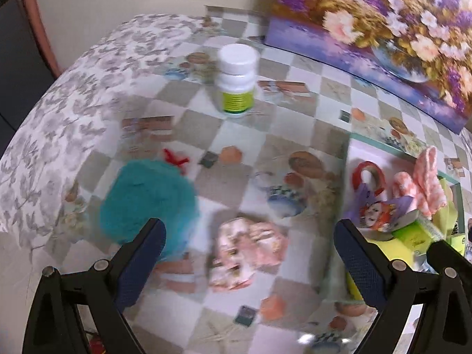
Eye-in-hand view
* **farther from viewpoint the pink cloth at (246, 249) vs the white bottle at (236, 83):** white bottle
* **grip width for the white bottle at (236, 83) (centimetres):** 5.3
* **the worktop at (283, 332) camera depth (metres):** 0.179
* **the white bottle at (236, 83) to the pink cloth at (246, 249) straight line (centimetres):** 19.3
